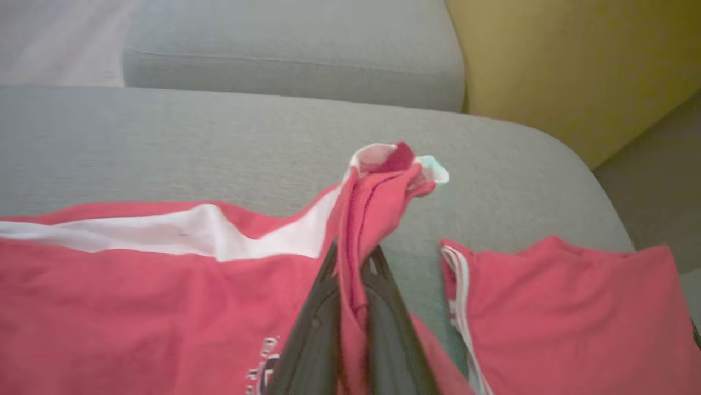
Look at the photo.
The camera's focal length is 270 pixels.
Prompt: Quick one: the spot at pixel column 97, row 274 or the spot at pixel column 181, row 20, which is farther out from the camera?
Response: The spot at pixel column 181, row 20 is the more distant one.

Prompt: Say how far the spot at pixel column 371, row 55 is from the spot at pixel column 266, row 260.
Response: I get 35.8 centimetres.

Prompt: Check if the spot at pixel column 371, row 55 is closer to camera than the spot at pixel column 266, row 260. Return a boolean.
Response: False

